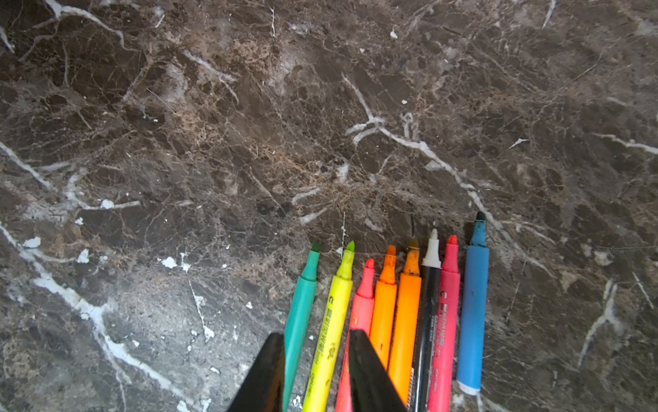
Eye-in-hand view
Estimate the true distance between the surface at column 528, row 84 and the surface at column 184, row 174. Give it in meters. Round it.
They're about 0.30 m apart.

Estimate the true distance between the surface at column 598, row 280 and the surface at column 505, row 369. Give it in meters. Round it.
They're about 0.10 m apart.

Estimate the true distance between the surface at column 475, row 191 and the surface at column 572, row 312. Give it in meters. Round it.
They're about 0.12 m apart.

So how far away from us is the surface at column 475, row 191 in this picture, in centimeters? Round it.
The depth is 22 cm.

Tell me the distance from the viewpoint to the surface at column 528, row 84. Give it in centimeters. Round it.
About 23 cm from the camera.

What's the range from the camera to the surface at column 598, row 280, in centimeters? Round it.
23 cm, roughly.

